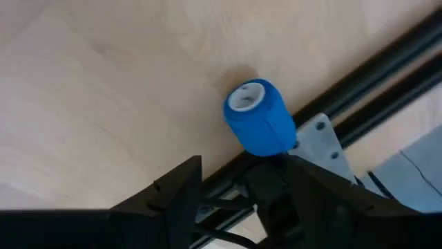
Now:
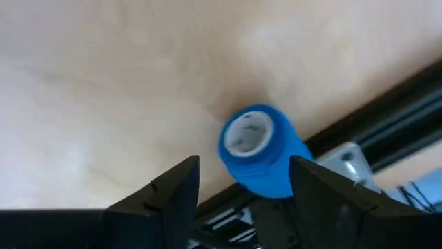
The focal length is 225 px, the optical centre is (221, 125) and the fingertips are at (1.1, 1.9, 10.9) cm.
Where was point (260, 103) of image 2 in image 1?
[254, 78]
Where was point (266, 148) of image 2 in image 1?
[262, 103]
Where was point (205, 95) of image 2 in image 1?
[211, 72]
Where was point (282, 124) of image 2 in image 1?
[272, 89]
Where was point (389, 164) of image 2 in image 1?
[355, 139]
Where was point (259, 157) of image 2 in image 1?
[255, 110]
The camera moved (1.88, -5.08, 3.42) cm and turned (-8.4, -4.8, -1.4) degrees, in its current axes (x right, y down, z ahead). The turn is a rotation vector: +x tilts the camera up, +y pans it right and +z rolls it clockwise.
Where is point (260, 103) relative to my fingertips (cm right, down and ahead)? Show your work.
Match in image 1: (254, 78)
Lens distortion: small
Without the rotation = (254, 78) rotated by (8.4, 4.8, 1.4) degrees = (277, 42)
Parallax in y = 42 - 103 = -61 px
Pixels from centre = 42 - 125 = -83 px
Depth = (focal length * move down - pixels from centre * move ahead) / parallax = (225 * (-5.08) - (-83) * 3.42) / (-61) = (-1143 - (-283.86)) / (-61) = -859.14 / (-61) = 14.1 cm
Right of the camera = (x - centre x) * depth / focal length = (260 - 221) * 14.1 / 225 = 2.4 cm
Down from the camera = (y - centre y) * depth / focal length = (103 - 125) * 14.1 / 225 = -1.4 cm
From the fingertips = (right, down, depth) - fingertips = (2.4, -1.4, 14.1) - (1.1, 1.9, 10.9) = (1.3, -3.3, 3.2) cm
Would the fingertips close on that exact spot? no
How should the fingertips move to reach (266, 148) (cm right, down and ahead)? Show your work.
Match in image 1: (262, 103)
Lens distortion: small
Without the rotation = (262, 103) rotated by (8.4, 4.8, 1.4) degrees = (284, 69)
Parallax in y = 69 - 148 = -79 px
Pixels from centre = 69 - 125 = -56 px
Depth = (focal length * move down - pixels from centre * move ahead) / parallax = (225 * (-5.08) - (-56) * 3.42) / (-79) = (-1143 - (-191.52)) / (-79) = -951.48 / (-79) = 12.0 cm
Right of the camera = (x - centre x) * depth / focal length = (266 - 221) * 12.0 / 225 = 2.4 cm
Down from the camera = (y - centre y) * depth / focal length = (148 - 125) * 12.0 / 225 = 1.2 cm
From the fingertips = (right, down, depth) - fingertips = (2.4, 1.2, 12.0) - (1.1, 1.9, 10.9) = (1.3, -0.7, 1.1) cm
Would the fingertips close on that exact spot? maybe
